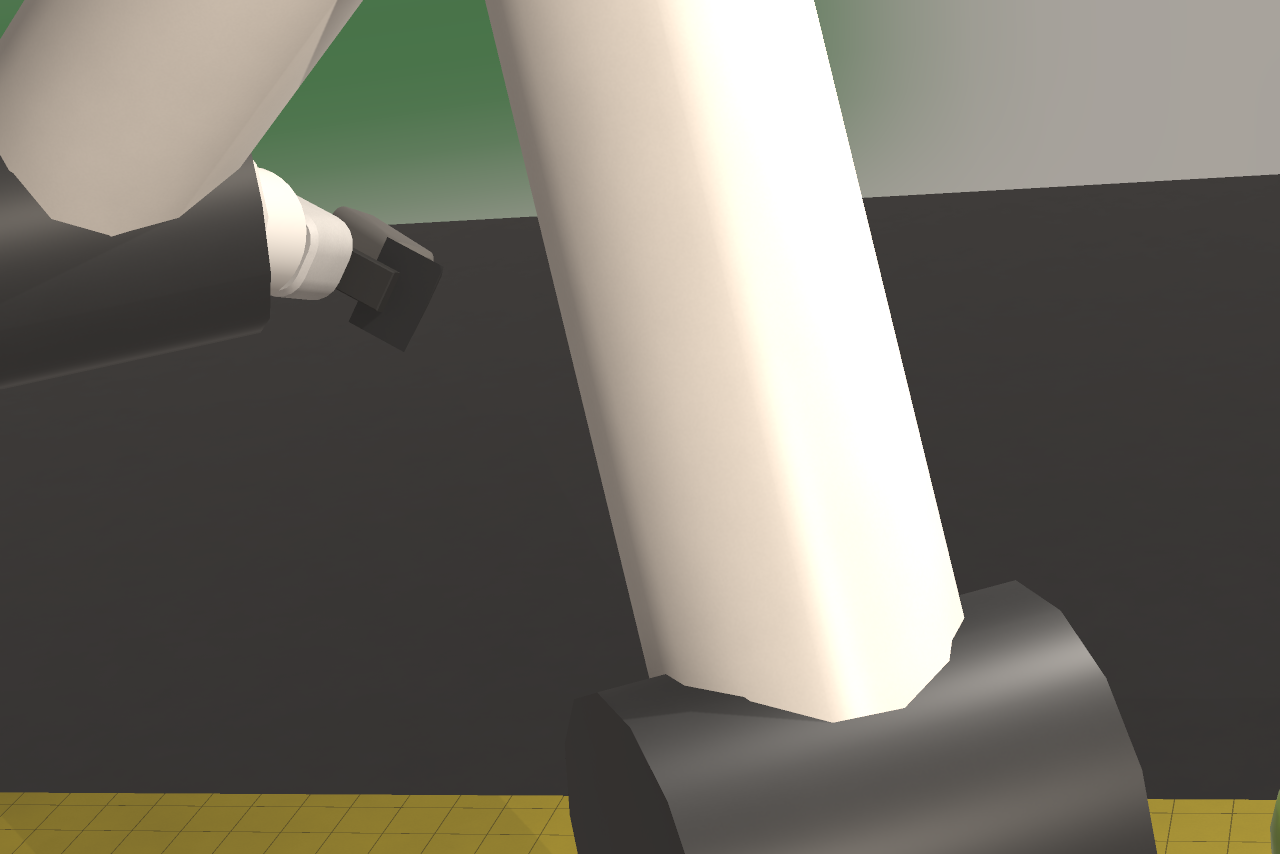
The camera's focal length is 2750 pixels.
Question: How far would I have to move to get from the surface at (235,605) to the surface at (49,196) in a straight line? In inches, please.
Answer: 122.3

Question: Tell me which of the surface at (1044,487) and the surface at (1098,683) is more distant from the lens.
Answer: surface at (1044,487)

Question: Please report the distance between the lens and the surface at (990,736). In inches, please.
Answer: 25.6

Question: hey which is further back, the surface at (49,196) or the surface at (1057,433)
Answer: surface at (1057,433)

